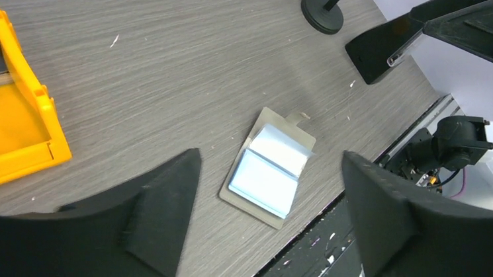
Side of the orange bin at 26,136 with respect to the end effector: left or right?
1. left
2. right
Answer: 1
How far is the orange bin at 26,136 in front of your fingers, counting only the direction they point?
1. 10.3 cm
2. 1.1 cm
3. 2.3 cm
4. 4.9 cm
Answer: 1
